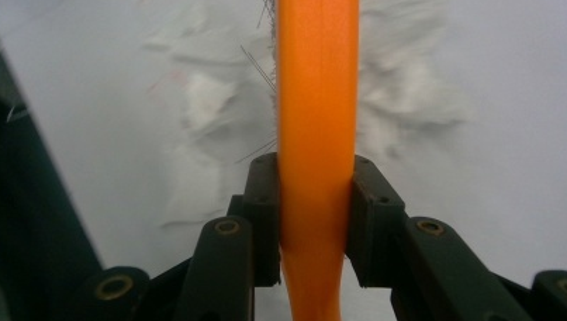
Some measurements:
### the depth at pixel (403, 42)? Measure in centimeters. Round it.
Roughly 21 centimeters.

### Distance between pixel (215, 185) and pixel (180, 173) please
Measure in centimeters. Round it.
Best guess: 3 centimeters.

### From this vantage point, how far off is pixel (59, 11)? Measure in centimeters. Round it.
Looks like 24 centimeters.

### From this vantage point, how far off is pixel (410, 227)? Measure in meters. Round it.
0.07 meters, roughly.

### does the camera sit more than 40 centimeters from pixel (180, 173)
no

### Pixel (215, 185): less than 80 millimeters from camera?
no

